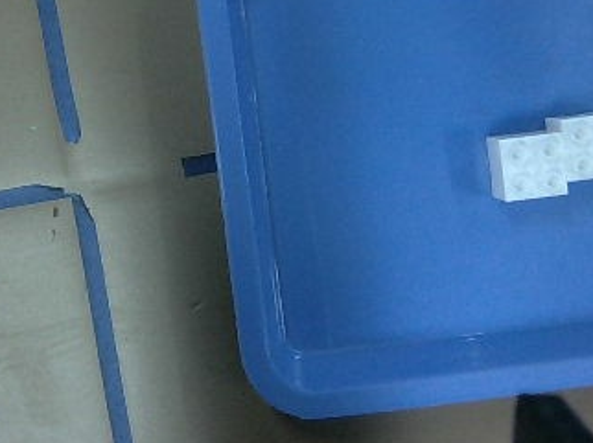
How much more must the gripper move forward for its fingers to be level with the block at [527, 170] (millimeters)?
about 271 mm

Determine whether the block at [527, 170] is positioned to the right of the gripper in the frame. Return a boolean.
true

